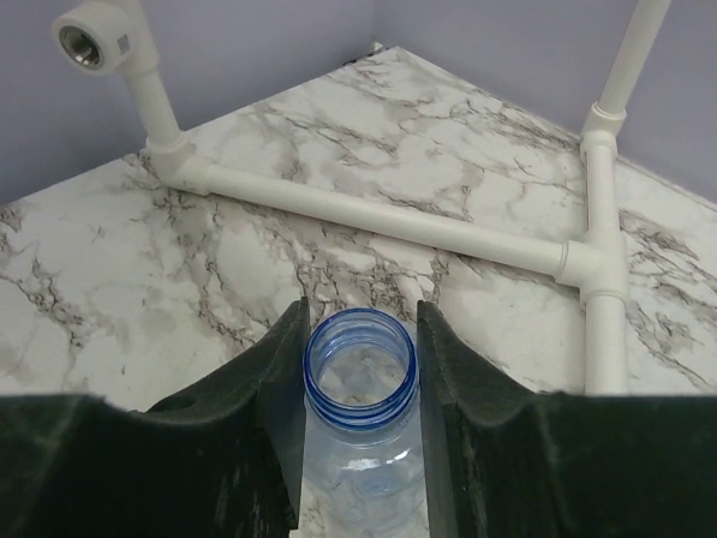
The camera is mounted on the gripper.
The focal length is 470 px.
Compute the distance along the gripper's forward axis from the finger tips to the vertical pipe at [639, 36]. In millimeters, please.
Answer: That'd be 311 mm.
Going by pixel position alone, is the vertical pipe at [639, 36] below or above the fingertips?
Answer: In the photo, the vertical pipe at [639, 36] is above the fingertips.
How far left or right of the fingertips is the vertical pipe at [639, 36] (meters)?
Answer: Roughly 0.220 m right for the vertical pipe at [639, 36].
